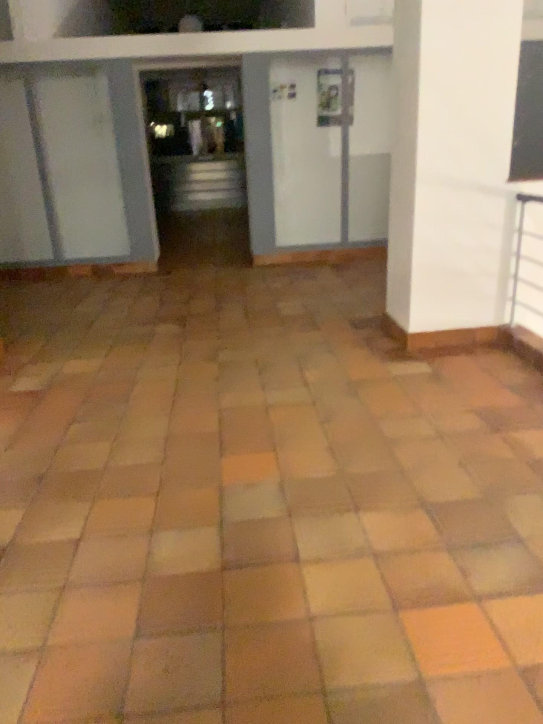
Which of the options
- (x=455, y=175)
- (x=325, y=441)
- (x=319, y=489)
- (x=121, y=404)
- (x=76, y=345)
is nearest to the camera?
(x=319, y=489)

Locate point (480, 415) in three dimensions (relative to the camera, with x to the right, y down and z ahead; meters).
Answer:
(1.05, 0.31, 2.97)

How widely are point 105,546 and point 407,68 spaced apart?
294 centimetres

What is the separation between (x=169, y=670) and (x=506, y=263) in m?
3.14

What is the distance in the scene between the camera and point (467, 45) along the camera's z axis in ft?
10.9

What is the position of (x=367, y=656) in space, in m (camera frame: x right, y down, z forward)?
(0.26, 0.82, 1.61)

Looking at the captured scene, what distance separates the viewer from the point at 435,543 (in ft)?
6.75

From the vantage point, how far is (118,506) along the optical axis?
7.71 ft

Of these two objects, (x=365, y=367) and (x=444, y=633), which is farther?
(x=365, y=367)

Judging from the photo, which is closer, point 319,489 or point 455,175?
point 319,489

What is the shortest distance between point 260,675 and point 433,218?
285 centimetres

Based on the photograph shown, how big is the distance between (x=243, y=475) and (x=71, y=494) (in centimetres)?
71

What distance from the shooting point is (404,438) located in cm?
279

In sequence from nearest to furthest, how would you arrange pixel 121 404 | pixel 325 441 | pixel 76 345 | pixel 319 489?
pixel 319 489 → pixel 325 441 → pixel 121 404 → pixel 76 345

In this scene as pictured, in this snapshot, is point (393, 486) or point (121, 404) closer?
point (393, 486)

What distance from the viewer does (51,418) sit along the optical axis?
317 centimetres

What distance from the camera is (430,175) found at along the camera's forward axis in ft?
11.6

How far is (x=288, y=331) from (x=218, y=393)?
1.18 metres

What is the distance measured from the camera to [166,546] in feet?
6.89

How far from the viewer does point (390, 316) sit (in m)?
4.14

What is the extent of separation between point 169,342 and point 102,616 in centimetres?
262

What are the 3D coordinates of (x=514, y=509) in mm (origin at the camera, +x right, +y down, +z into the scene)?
(911, 578, 2215)

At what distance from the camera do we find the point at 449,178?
3553 millimetres
